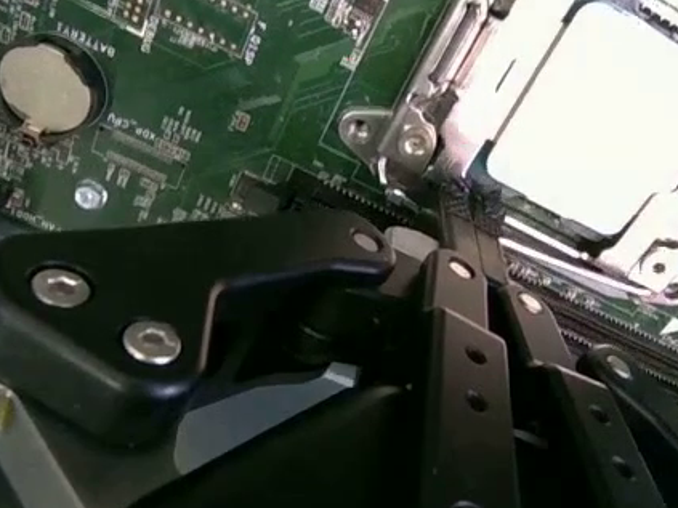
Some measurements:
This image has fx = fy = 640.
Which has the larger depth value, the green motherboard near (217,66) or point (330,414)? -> Measured from the camera, the farther of the green motherboard near (217,66) and point (330,414) is the green motherboard near (217,66).
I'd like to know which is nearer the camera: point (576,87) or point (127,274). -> Of the two, point (576,87) and point (127,274), the one nearest the camera is point (127,274).
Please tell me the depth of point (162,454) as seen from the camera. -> Point (162,454) lies at roughly 75 mm from the camera.
